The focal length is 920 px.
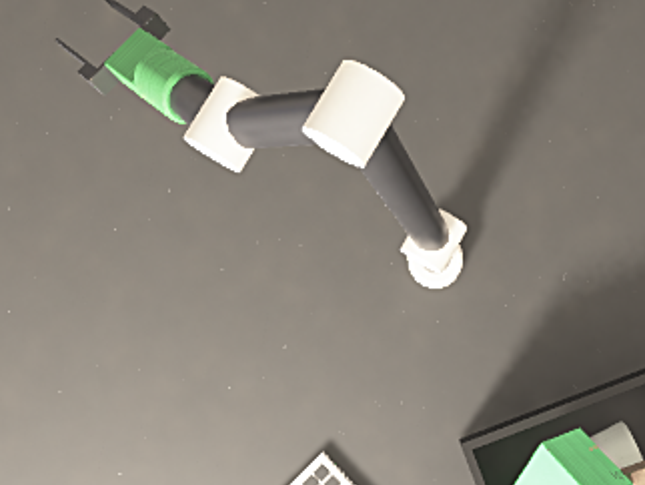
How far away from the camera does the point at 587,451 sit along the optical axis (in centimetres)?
96.4

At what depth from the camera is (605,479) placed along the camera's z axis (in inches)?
36.85

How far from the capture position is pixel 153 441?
1.206 metres

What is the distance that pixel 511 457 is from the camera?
3.738 feet

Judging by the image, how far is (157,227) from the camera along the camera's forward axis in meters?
1.252

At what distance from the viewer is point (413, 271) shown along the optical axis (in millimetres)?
1163

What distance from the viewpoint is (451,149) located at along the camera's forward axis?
1215 millimetres

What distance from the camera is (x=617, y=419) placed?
1.129 metres

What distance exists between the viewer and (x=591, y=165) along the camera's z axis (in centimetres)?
118.7
